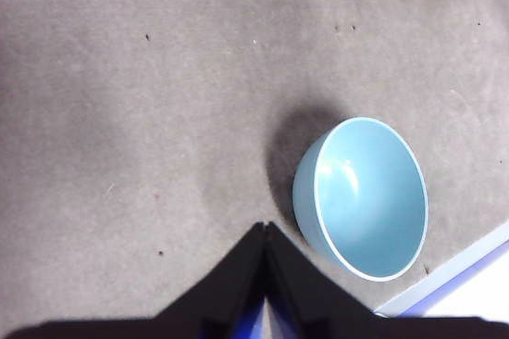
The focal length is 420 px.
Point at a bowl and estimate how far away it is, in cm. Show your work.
Position in the image: (359, 188)
Edges: (303, 155), (424, 236)
Apparent size = sqrt((424 - 303)^2 + (236 - 155)^2) = 146 px
Actual size ≈ 11.7 cm
Depth = focal length * actual size / apparent size = 420 * 11.7 / 146 = 33.7 cm
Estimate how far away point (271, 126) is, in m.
0.339
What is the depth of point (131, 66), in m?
0.282
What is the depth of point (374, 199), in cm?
36.3
